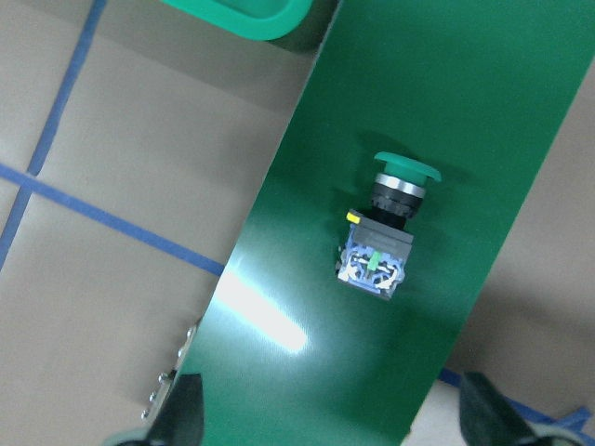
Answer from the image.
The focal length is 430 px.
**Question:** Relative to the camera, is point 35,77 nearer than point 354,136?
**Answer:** no

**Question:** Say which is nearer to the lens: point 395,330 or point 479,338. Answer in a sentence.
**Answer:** Of point 395,330 and point 479,338, the camera is closer to point 395,330.

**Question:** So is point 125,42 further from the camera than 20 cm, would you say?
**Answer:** yes

